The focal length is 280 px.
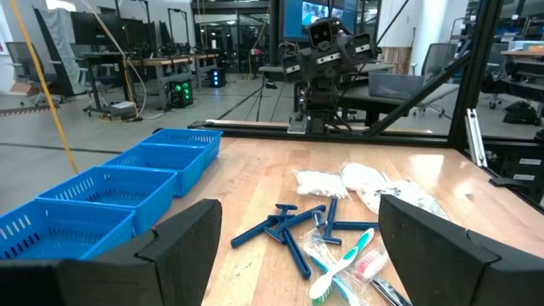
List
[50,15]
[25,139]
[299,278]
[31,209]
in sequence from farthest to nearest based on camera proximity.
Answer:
[50,15] → [25,139] → [31,209] → [299,278]

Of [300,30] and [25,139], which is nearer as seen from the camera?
[300,30]

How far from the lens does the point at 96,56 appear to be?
3541 mm

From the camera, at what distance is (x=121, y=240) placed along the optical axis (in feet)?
1.082

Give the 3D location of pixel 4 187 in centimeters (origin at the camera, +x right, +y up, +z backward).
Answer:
(-223.6, -25.7, -226.1)

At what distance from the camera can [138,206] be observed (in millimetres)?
346

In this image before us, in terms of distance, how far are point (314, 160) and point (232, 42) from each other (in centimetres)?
477.4

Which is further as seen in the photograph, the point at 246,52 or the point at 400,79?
the point at 246,52

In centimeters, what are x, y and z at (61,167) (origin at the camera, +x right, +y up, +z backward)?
(-204.3, -11.0, -261.5)

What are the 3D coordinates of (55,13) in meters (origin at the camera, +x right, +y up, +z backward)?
(-3.674, 2.406, -4.575)

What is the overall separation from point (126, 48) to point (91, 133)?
1.201 metres

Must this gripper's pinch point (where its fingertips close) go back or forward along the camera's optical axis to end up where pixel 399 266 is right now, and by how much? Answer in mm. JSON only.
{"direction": "back", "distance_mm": 19}

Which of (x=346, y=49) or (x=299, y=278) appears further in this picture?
(x=346, y=49)

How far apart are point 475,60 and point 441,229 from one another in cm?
72.4

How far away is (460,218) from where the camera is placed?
1.381 feet

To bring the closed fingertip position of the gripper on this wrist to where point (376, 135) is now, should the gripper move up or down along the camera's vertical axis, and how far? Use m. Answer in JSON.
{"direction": "up", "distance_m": 0.076}

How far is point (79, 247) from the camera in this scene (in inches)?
13.91

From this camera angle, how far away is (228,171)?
0.580 m

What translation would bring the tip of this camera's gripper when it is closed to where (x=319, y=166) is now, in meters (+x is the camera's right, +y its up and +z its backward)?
(0.088, -0.002, -0.498)

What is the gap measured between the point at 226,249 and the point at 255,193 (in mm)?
151

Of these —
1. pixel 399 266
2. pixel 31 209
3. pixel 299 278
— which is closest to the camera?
pixel 399 266

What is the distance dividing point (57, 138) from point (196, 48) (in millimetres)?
2533

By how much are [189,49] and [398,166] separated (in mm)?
4694

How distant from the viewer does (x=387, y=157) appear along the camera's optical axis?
65.0 centimetres

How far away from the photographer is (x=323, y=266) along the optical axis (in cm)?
31.8

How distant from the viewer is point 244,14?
4.723 meters

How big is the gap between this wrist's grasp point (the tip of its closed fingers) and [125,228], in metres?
0.297
